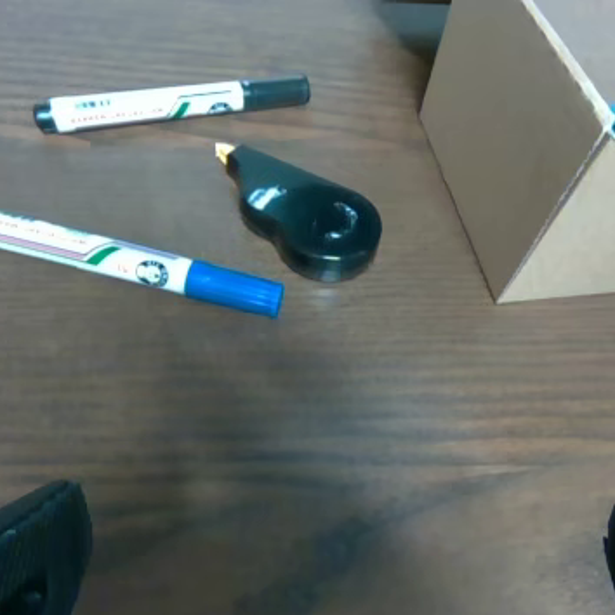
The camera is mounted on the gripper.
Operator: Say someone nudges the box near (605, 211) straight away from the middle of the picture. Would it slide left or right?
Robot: right
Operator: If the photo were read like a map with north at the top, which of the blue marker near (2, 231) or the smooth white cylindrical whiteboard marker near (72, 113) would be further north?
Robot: the smooth white cylindrical whiteboard marker
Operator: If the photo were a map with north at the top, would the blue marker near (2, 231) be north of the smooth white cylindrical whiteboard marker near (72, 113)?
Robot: no
